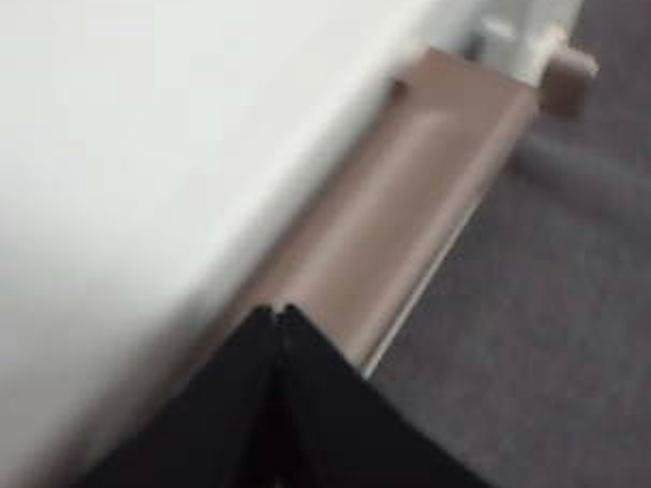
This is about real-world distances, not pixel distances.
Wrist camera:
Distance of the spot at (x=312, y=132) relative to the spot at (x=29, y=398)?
distance from the spot at (x=29, y=398) to the spot at (x=312, y=132) is roughly 67 millimeters

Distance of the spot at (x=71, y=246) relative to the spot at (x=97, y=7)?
distance from the spot at (x=97, y=7) to the spot at (x=71, y=246) is roughly 55 millimeters

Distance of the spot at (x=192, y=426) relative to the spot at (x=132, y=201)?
distance from the spot at (x=132, y=201) to the spot at (x=192, y=426) is roughly 76 millimeters

